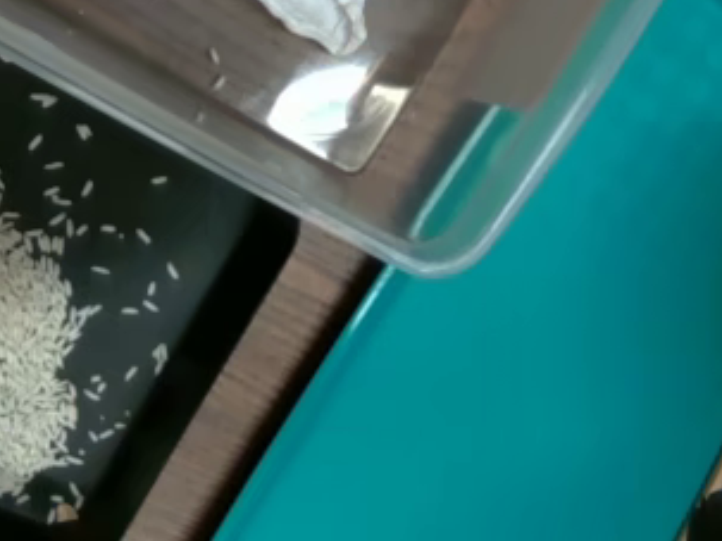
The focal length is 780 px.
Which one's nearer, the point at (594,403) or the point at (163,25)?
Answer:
the point at (163,25)
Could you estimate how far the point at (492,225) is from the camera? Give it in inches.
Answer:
8.6in
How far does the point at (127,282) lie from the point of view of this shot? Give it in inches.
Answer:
11.5in
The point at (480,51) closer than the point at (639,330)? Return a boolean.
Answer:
true
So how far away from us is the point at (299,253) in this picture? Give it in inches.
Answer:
12.2in
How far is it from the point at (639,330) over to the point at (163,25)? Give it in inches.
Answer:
9.5in
